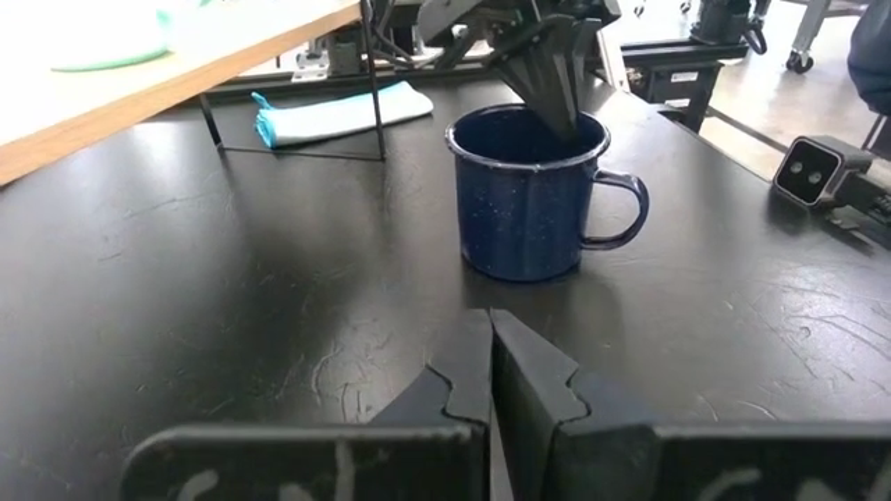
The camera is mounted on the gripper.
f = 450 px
gripper aperture needed for the large dark mug? [m] Answer in a sentence.
Answer:
The span of the large dark mug from edge to edge is 0.109m.
What depth does the camera see the large dark mug at? [m] Answer in a sentence.
Answer:
The picture puts the large dark mug at a depth of 0.241m.
